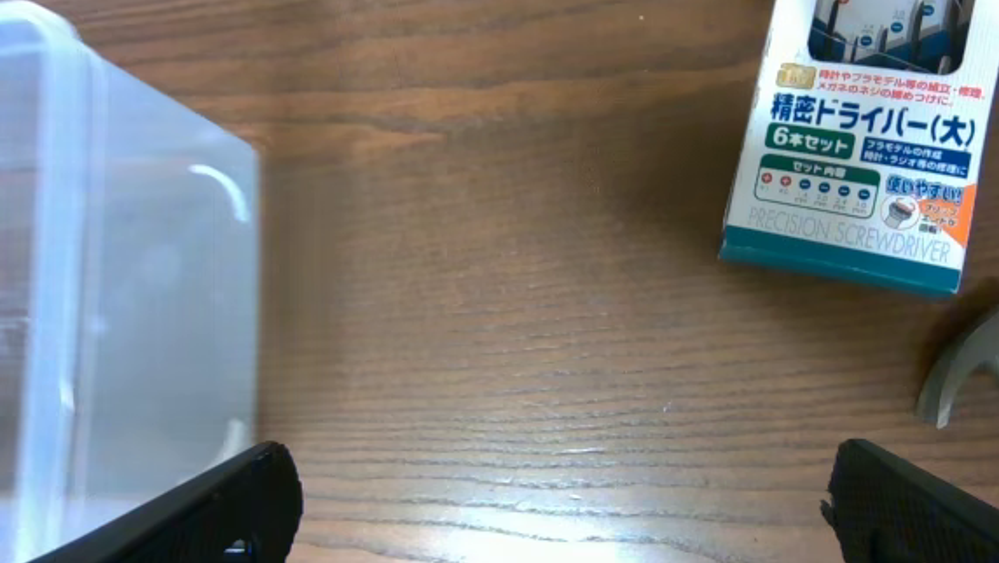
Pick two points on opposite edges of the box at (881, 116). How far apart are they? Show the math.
Physical size ≈ 7.4 cm
Edges: (755, 90), (984, 137)
Size in the image = sqrt((984 - 755)^2 + (137 - 90)^2) = 234 px
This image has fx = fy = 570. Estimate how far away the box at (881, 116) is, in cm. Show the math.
Depth = focal length * physical size / size in the image = 570 * 7.4 / 234 = 18.0 cm
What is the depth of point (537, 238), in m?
0.232
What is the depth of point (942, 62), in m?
0.193
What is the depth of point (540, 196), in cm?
23.4
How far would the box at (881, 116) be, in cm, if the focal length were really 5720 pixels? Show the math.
Depth = focal length * physical size / size in the image = 5720 * 7.4 / 234 = 180.9 cm
